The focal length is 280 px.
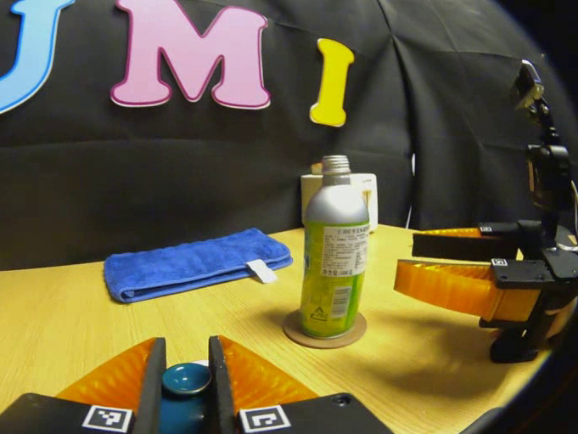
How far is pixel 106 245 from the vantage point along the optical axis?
0.47 meters

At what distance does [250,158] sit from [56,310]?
1.801 ft

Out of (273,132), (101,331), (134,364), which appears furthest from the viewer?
(273,132)

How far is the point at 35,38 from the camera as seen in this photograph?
0.712 feet

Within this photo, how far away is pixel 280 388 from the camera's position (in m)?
0.09

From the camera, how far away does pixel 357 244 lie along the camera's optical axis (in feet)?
0.77

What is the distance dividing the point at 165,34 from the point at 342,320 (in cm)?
60.9

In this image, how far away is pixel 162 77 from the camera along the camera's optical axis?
0.43m

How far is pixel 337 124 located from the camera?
0.78m

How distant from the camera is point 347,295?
24.5 cm

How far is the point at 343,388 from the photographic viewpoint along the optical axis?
0.596 ft

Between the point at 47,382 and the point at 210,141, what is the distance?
1.852ft

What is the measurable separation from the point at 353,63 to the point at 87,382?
0.99 meters

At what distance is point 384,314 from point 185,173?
1.578 feet

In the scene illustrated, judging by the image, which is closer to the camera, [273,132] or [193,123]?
[193,123]

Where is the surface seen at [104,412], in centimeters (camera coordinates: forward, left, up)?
(4.7, 4.6, -6.9)

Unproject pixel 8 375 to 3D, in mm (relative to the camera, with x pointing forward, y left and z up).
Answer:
(104, 232, -180)

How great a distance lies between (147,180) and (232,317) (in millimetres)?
361

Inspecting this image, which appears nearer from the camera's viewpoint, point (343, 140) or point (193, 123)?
point (193, 123)

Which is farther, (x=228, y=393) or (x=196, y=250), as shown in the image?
(x=196, y=250)

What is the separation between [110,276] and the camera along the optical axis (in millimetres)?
376

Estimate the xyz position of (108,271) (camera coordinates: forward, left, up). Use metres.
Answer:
(0.402, 0.319, -0.117)

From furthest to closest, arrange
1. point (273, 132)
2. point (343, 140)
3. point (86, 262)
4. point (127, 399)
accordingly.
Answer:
point (343, 140) > point (273, 132) > point (86, 262) > point (127, 399)
